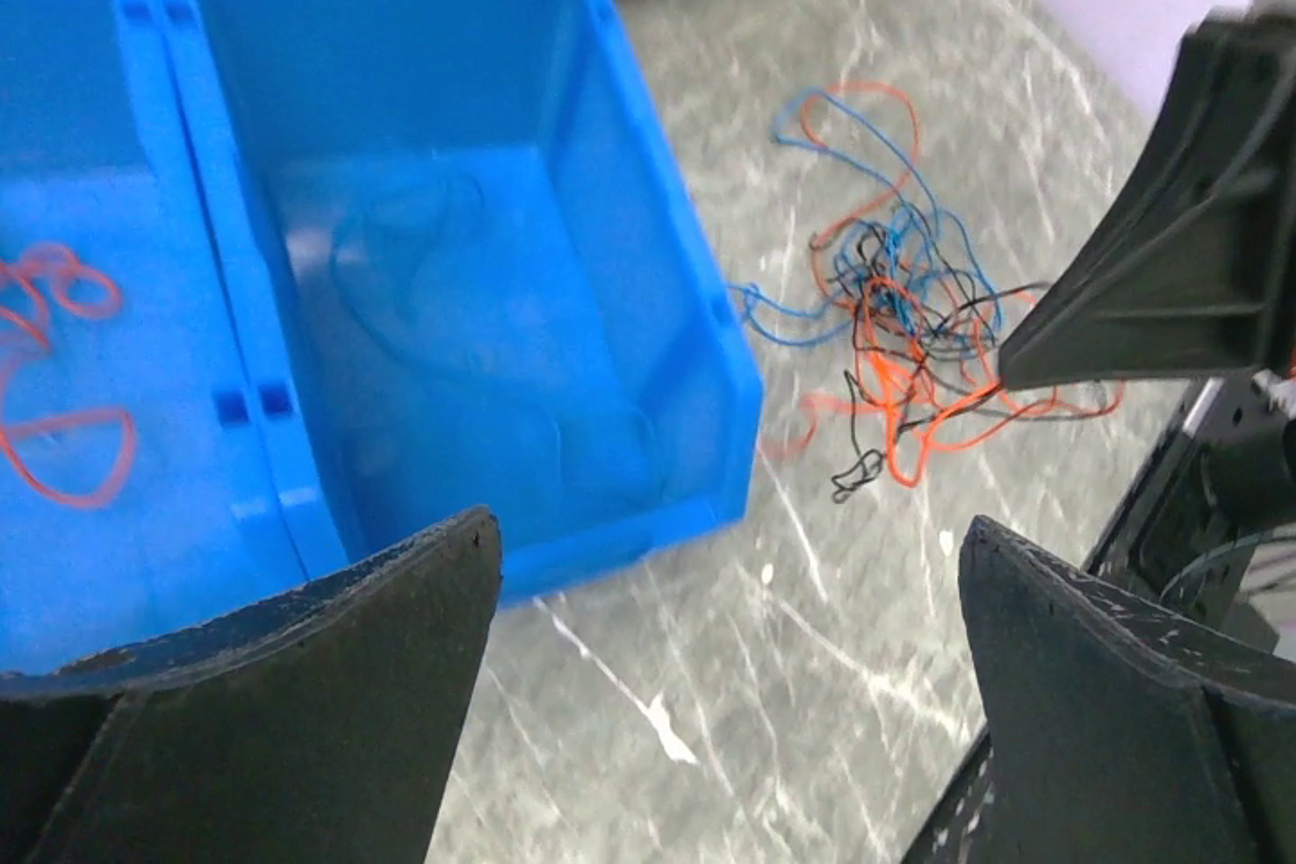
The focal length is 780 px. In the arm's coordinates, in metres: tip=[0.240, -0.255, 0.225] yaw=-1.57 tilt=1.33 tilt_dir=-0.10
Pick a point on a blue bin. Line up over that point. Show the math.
Blue bin: at (490, 333)
Spot straight below the gripper: (566, 666)
Error right in the image ~ -0.052 m
Error up in the image ~ 0.145 m
Image right, in the arm's axes = (cos(yaw), sin(yaw)) = (cos(-1.57), sin(-1.57)) = (0.001, -1.000)
Image up, in the arm's axes = (-sin(yaw), cos(yaw)) = (1.000, 0.001)
Move = error right * image right + error up * image up = -0.052 * (0.001, -1.000) + 0.145 * (1.000, 0.001) = (0.145, 0.052) m
New position = tip + move = (0.240, -0.255) + (0.145, 0.052) = (0.385, -0.203) m
Distance to move = sqrt(0.145**2 + 0.052**2) = 0.154 m
Lined up to begin with (within 0.02 m)? 0.154 >= 0.02, so no
